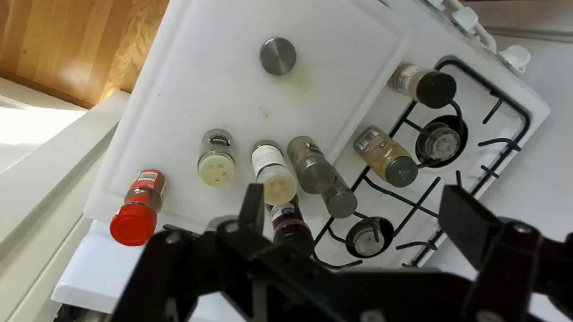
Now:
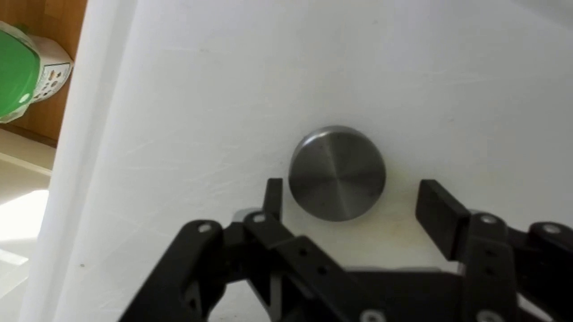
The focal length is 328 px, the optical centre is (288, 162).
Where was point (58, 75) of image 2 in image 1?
out of view
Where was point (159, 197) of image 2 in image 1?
[202, 62]
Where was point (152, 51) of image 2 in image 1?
out of view
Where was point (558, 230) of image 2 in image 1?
on the gripper
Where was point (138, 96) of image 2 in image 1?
[198, 15]
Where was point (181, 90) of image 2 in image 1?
[217, 15]
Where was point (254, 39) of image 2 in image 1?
out of view
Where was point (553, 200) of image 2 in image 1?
[355, 75]
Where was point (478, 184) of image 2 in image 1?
[329, 66]
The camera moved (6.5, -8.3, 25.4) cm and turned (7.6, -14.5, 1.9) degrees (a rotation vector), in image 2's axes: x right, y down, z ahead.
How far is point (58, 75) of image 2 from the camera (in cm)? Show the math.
Match in image 1: out of view, so can't triangulate
Depth by eye: about 108.5 cm
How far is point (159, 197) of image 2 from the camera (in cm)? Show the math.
Match in image 1: (202, 62)
Lens distortion: small
Without the rotation = (202, 62) rotated by (-7.6, 14.5, -1.9) degrees = (286, 112)
Shift in x = 286 - 159 = 127 px
Pixels from centre = 286 - 288 = -2 px
Depth = (focal length * move right - pixels from centre * move ahead) / shift = (328 * 6.5 - (-2) * 25.4) / 127 = (2132 - (-50.8)) / 127 = 2182.8 / 127 = 17.2 cm
